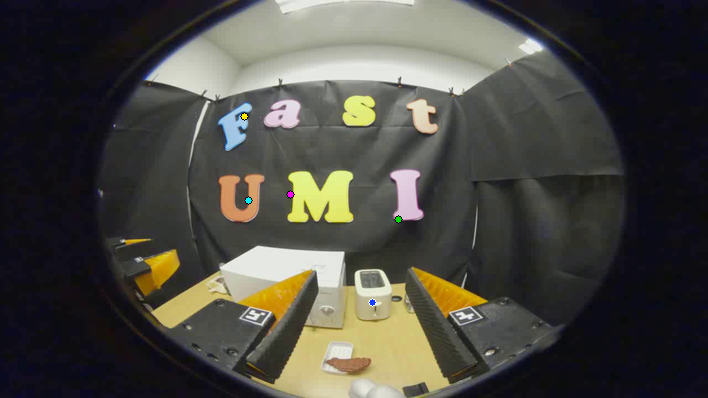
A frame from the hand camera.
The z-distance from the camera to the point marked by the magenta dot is 0.921 m.
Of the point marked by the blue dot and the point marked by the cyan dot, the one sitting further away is the point marked by the cyan dot.
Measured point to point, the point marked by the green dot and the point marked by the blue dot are 0.529 m apart.
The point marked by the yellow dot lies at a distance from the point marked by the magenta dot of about 0.676 m.
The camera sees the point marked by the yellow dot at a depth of 0.827 m.
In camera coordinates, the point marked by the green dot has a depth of 0.931 m.
